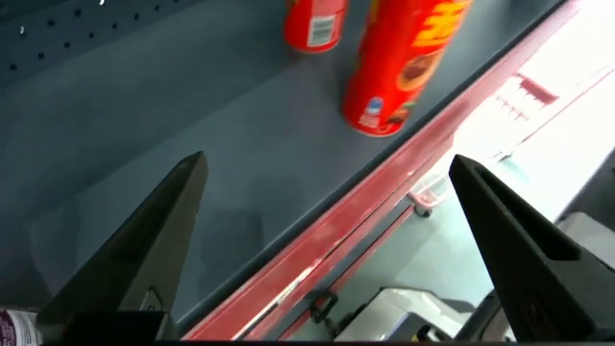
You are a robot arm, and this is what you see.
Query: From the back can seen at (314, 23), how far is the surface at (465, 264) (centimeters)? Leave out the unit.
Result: 126
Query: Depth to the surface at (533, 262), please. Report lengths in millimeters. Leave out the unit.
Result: 82
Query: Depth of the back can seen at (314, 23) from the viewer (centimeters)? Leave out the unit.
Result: 33
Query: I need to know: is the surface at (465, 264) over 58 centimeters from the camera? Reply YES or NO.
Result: YES
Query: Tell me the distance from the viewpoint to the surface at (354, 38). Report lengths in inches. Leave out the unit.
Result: 15
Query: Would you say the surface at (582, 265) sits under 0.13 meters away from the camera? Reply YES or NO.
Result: YES
